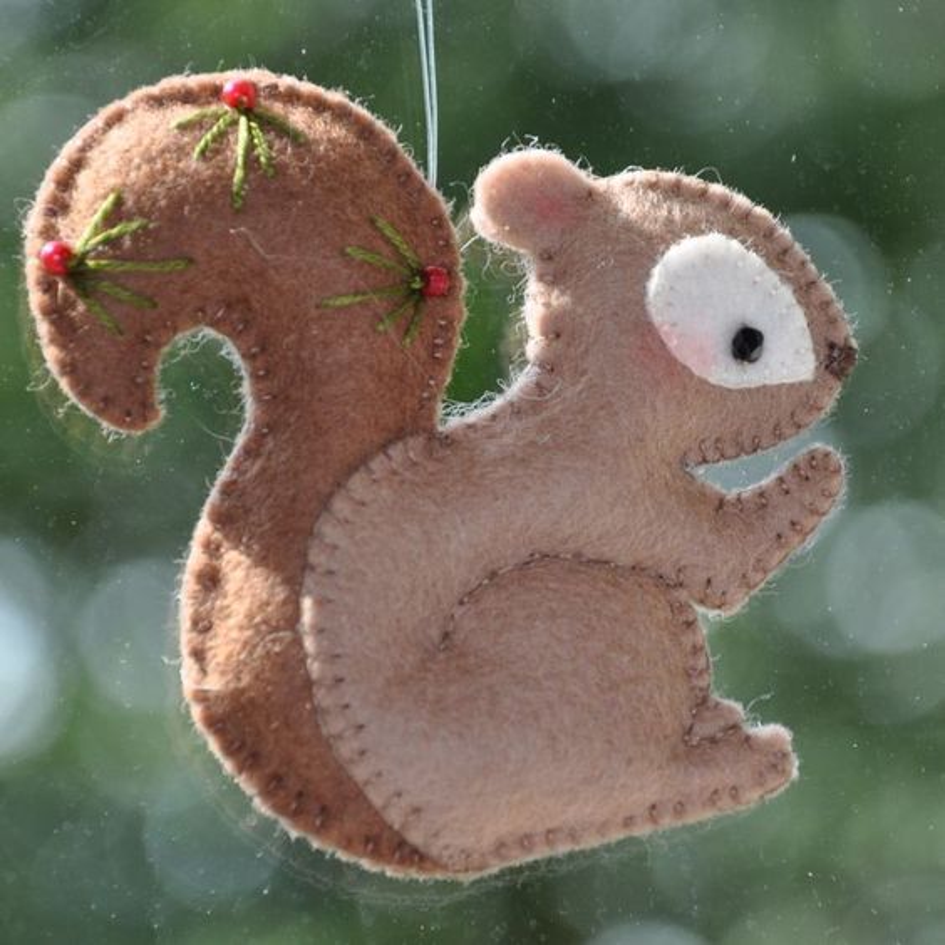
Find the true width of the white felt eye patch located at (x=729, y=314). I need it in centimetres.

1.5 centimetres.

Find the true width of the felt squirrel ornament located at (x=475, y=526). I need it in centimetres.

10.4 centimetres.

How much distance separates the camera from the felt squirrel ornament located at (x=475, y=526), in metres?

0.264 metres.

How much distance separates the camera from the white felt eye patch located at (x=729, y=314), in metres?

0.267 metres.

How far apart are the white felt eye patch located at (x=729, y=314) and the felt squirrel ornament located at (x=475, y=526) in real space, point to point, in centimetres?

3.8 centimetres.

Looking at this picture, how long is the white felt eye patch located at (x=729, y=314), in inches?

0.9 inches.

